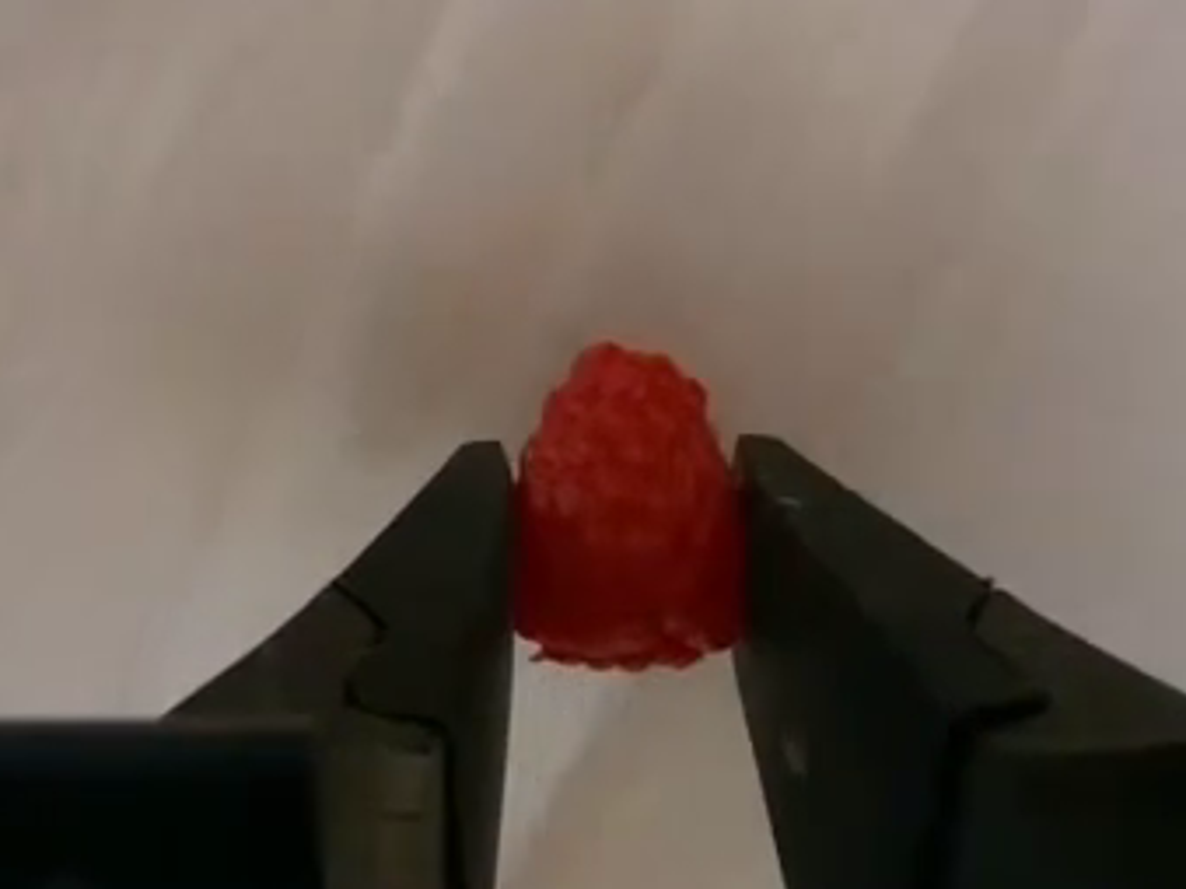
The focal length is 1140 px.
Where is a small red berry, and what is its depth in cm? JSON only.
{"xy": [627, 509], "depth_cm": 9.2}
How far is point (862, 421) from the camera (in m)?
0.110
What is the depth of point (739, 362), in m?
0.111
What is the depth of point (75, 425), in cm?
12.1
